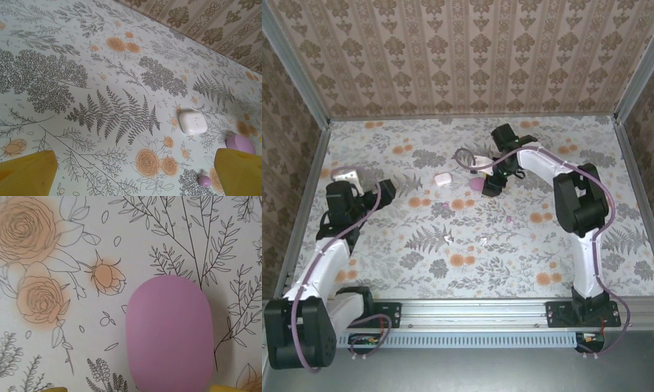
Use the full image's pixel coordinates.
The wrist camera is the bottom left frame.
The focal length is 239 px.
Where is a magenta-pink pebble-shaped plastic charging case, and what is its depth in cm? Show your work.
Position in the image: (170, 338)
Endpoints: (126, 341), (213, 336)
Size in pixels = sqrt((213 - 126)^2 + (341 - 336)^2) = 87 px
Real size ≈ 4.1 cm
Depth = focal length * real size / size in pixels = 239 * 4.1 / 87 = 11.3 cm
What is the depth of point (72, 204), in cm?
13.5
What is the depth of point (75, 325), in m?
0.133
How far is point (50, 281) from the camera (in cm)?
13.3
